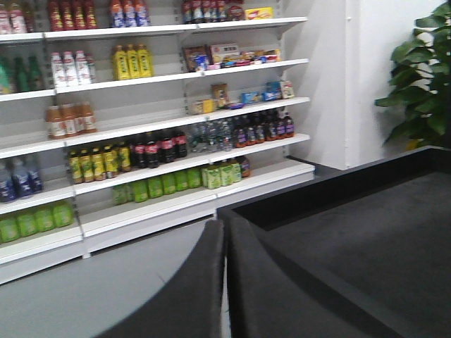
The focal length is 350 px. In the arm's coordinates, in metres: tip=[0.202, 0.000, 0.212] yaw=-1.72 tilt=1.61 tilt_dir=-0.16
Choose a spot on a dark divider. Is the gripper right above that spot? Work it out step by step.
Dark divider: pixel (185, 309)
Spot straight below the gripper: below the image
Error right in the image: about -0.007 m
Error up in the image: about -0.051 m (measured parallel to the ground, though from here the point appears above the landing spot)
Image right, in the arm's axes = (cos(yaw), sin(yaw)) = (cos(-1.72), sin(-1.72)) = (-0.149, -0.989)
Image up, in the arm's axes = (-sin(yaw), cos(yaw)) = (0.989, -0.149)
Move = error right * image right + error up * image up = -0.007 * (-0.149, -0.989) + (-0.051) * (0.989, -0.149) = (-0.049, 0.015) m
Target = tip + move = (0.202, 0.000) + (-0.049, 0.015) = (0.153, 0.015) m
Distance to move = sqrt((-0.049)^2 + 0.015^2) = 0.051 m
Lined up (within 0.02 m)? 0.051 >= 0.02, so no
